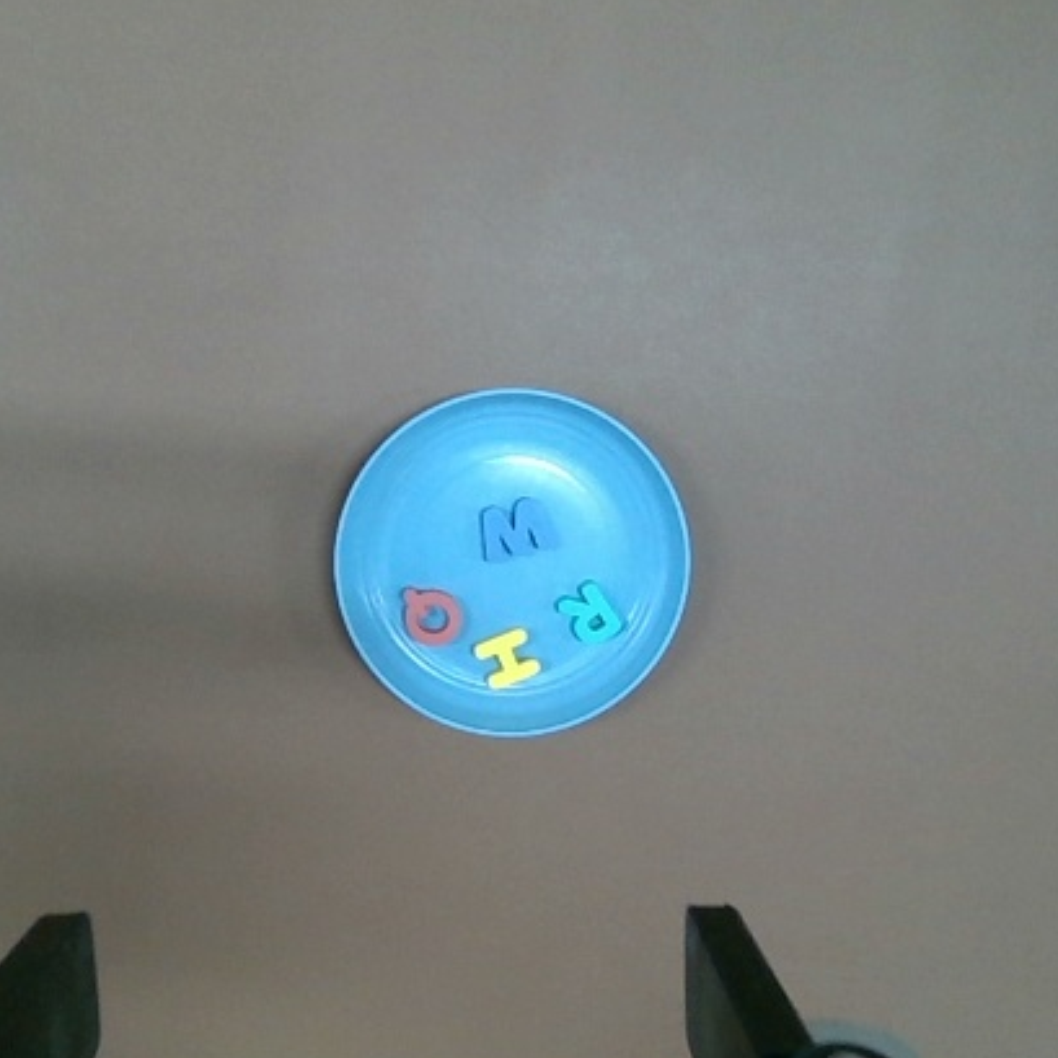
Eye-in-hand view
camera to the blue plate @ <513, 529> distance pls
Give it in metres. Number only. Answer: 0.569
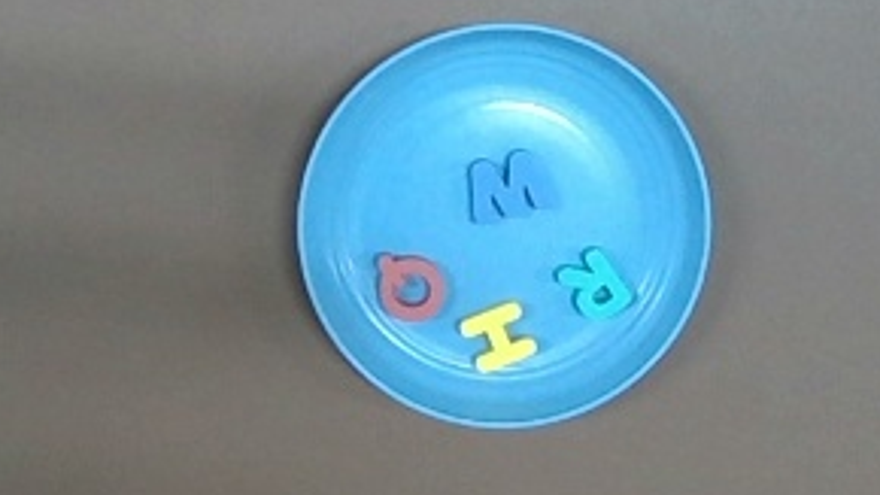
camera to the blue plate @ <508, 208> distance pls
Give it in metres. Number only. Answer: 0.575
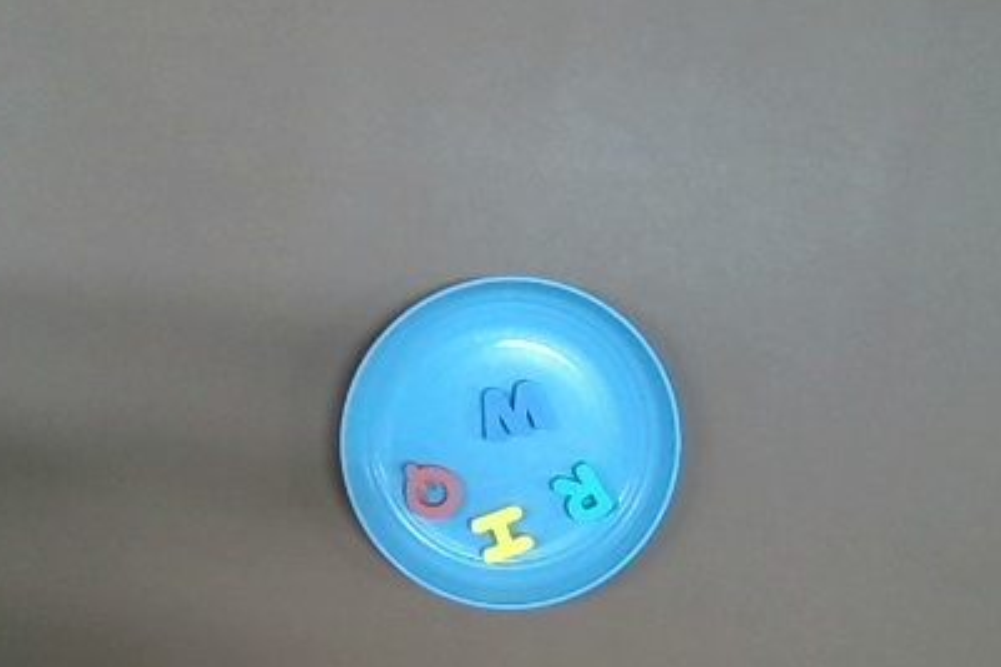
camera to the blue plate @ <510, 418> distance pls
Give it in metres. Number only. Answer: 0.574
